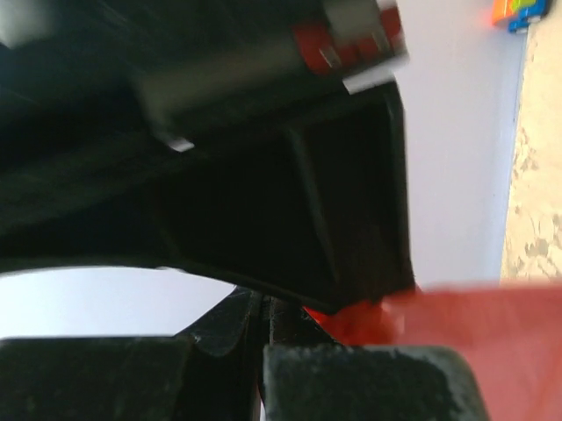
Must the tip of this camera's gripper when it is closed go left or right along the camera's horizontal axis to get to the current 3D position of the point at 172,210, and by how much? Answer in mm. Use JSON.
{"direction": "left", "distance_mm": 17}

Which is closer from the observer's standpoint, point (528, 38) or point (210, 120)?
point (210, 120)

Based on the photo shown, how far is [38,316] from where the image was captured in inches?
24.11

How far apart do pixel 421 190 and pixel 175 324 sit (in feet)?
1.62

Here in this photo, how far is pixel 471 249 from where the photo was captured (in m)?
0.60

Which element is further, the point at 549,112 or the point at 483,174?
the point at 483,174

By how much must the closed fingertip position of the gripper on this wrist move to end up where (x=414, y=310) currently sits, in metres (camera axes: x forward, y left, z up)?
(-0.032, -0.052, -0.009)

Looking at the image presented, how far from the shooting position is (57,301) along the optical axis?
60.7cm

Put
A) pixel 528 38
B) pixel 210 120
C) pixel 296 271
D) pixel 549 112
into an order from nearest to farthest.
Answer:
1. pixel 210 120
2. pixel 296 271
3. pixel 549 112
4. pixel 528 38

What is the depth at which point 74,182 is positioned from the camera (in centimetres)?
6.5

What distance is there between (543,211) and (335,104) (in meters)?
0.53

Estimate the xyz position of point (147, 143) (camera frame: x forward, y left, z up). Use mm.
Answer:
(65, 27, 13)

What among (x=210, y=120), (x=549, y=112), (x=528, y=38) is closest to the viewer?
(x=210, y=120)

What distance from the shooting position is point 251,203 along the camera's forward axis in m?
0.08

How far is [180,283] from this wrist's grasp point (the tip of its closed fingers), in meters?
0.50

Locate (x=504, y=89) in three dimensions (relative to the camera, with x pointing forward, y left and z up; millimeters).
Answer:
(551, -355, 203)

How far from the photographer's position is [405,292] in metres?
0.11

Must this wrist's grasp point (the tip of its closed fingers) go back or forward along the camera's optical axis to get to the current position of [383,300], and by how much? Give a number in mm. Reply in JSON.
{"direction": "back", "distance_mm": 43}

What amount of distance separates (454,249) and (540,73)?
11.68 inches

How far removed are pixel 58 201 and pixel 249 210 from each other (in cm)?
4.0

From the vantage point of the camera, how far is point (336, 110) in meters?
0.07

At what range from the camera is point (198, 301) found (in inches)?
23.83

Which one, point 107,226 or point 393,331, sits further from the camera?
point 393,331

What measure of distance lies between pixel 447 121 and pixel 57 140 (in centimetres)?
61.0

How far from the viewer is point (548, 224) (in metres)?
0.46

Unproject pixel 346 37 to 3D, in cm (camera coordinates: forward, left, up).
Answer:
(6.1, -1.1, 3.2)

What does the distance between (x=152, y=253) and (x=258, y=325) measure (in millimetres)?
30
